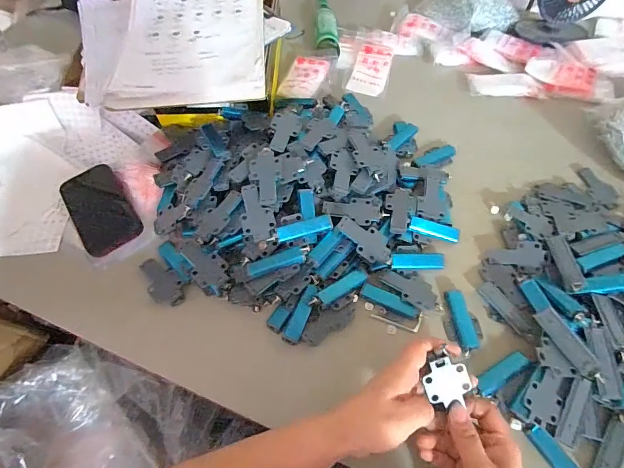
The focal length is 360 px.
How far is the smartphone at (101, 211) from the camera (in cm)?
55.0
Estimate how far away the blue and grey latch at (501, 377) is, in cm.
41.9
